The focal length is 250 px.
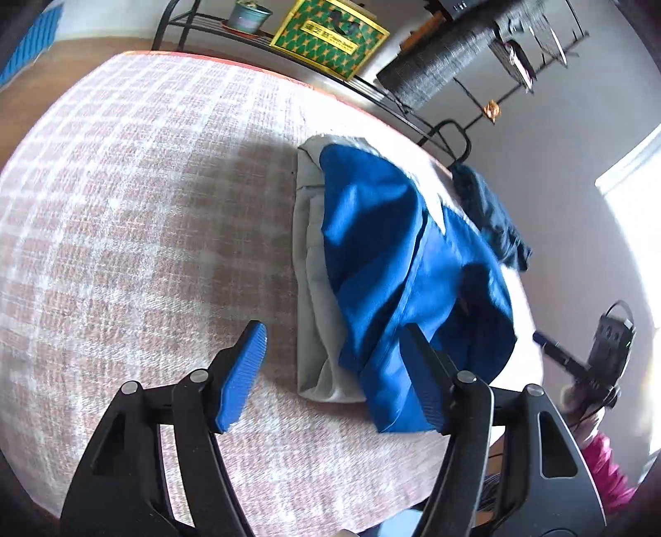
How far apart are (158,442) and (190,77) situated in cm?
42.6

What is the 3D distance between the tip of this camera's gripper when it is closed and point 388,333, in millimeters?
40

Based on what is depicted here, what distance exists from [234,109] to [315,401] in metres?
0.341

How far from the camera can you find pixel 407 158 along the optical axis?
0.476 metres

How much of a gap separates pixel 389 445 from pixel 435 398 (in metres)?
0.170

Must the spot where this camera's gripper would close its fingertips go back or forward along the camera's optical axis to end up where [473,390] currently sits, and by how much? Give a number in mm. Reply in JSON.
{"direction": "back", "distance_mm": 68}

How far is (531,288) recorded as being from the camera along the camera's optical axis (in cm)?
101.8

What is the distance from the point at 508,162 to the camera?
3.943ft

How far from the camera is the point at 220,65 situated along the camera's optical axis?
1.025 ft

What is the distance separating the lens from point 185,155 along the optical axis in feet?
0.681

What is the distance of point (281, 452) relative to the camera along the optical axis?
14.0 cm

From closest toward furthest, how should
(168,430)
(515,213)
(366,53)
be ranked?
(168,430)
(366,53)
(515,213)

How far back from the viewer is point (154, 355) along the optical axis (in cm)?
12.9

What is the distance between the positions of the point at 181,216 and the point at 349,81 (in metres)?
1.002

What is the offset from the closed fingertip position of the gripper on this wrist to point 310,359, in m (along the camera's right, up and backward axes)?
(-0.015, -0.038, -0.049)

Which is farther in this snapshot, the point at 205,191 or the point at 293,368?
the point at 205,191

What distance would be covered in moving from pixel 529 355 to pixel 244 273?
69.8cm

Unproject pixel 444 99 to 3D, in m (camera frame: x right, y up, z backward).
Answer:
(0.721, 1.035, -1.274)

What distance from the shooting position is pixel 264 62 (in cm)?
92.6

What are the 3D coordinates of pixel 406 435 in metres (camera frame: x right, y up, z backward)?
(0.072, -0.169, -0.197)

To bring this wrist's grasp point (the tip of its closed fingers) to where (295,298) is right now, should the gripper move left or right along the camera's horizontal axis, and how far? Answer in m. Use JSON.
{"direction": "left", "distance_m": 0.030}

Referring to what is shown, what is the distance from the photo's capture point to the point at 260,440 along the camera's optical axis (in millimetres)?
138

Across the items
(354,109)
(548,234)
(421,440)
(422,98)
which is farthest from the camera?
(548,234)

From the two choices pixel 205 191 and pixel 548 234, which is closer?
pixel 205 191

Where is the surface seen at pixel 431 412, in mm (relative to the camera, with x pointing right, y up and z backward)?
(33, -50, -68)

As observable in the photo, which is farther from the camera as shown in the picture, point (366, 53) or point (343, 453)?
point (366, 53)

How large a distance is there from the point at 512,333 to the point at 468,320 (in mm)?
56
